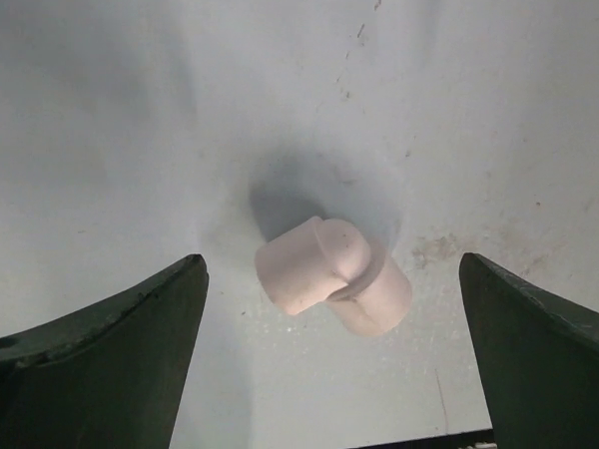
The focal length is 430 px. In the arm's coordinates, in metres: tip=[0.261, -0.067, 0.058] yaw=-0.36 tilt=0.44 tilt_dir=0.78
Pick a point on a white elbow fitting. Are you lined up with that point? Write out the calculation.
White elbow fitting: at (320, 264)
Where the gripper would land: (318, 216)
Error right in the image ≈ -0.002 m
Error up in the image ≈ -0.014 m
Image right, in the arm's axes = (cos(yaw), sin(yaw)) = (cos(-0.36), sin(-0.36)) = (0.936, -0.352)
Image up, in the arm's axes = (-sin(yaw), cos(yaw)) = (0.352, 0.936)
Move = error right × image right + error up × image up = -0.002 × (0.936, -0.352) + (-0.014) × (0.352, 0.936) = (-0.007, -0.012) m
Goal = tip + move = (0.261, -0.067) + (-0.007, -0.012) = (0.254, -0.079) m
Distance to move = √((-0.007)² + (-0.012)²) = 0.014 m
Lined up (within 0.02 m)? 0.014 < 0.02, so yes
